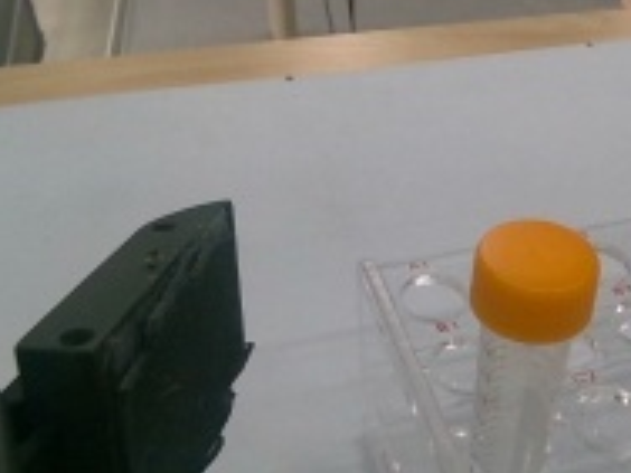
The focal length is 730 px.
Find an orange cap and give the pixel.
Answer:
(538, 280)

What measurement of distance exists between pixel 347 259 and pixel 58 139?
0.587 feet

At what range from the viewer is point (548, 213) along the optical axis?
320 mm

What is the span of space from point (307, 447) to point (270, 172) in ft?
0.527

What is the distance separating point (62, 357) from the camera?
0.226 feet

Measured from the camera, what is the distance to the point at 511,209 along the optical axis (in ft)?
1.067

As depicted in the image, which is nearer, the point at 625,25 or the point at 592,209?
the point at 592,209

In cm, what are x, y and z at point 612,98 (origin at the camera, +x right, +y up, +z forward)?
(17.3, 8.0, 40.2)

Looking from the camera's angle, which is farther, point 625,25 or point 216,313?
point 625,25

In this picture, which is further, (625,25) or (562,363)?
(625,25)

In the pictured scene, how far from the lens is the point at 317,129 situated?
391mm

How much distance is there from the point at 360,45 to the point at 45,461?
0.477 m

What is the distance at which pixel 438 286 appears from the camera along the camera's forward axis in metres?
0.188

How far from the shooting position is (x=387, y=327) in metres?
0.175

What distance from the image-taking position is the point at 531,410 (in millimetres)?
129

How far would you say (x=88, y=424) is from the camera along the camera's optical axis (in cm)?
7.0

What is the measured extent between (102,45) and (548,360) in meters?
2.285

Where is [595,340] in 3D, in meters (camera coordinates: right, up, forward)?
(0.068, -0.025, 0.168)
